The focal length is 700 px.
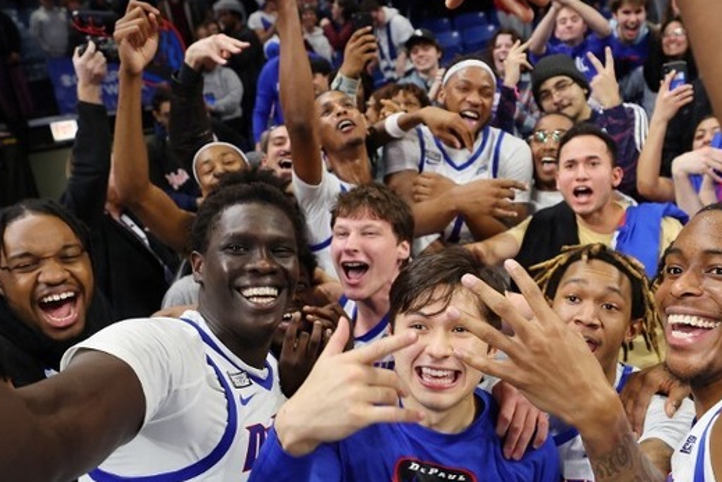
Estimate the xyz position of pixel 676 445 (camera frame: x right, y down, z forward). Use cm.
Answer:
(90, 58, 196)

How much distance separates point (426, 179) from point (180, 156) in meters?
1.79

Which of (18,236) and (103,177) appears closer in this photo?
(18,236)

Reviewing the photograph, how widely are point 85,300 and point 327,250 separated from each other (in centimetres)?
153

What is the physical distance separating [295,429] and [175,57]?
33.0ft

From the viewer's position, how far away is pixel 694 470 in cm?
127

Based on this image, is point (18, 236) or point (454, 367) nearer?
point (454, 367)

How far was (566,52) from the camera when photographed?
685cm

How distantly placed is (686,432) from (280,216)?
1.41m

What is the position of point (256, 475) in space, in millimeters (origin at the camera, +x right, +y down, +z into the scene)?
(-228, 518, 1571)

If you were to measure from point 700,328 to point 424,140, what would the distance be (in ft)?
10.6

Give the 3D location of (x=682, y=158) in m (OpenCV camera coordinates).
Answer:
(1.68, -0.43, 3.59)

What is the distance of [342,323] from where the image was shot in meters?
1.58

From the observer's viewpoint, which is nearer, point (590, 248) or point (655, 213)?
point (590, 248)

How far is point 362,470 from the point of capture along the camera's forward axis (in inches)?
75.8

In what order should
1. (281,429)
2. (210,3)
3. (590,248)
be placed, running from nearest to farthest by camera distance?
1. (281,429)
2. (590,248)
3. (210,3)

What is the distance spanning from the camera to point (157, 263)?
4.22m

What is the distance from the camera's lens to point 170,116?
5.00m

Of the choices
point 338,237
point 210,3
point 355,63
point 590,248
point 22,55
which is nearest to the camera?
point 590,248

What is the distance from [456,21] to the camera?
13.5 meters

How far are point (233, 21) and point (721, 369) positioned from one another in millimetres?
10139

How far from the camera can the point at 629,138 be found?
4655mm

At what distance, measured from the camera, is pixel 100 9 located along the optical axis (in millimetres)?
11261
